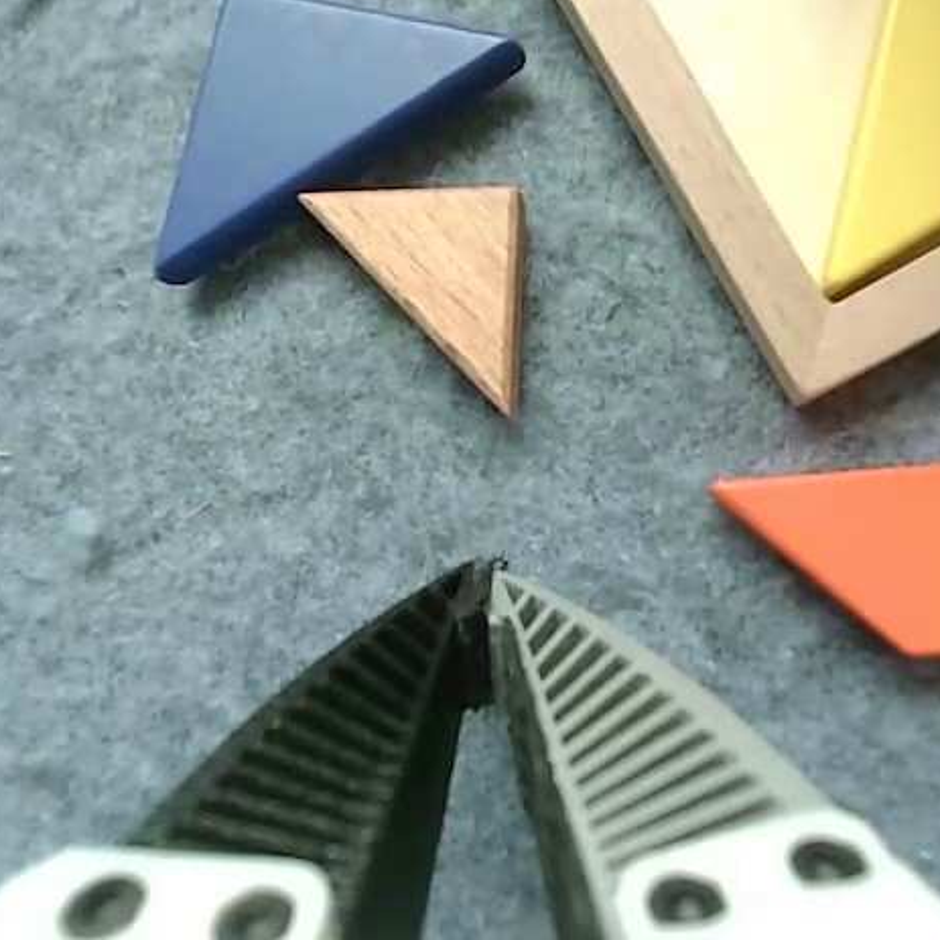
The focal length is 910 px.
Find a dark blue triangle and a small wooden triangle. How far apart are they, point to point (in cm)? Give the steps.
Dark blue triangle: at (311, 88), depth ≈ 13.8 cm
Small wooden triangle: at (439, 248), depth ≈ 13.4 cm
Offset in the image plane ≈ 3.2 cm
Depth offset = 13.8 - 13.4 = 0.4 cm
Straight-line distance = √(offset in the image plane² + depth offset²) = √(3.2² + 0.4²) = 3.2 cm
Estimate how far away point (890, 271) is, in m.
0.13
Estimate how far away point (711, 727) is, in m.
0.09
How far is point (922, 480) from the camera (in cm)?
12.1
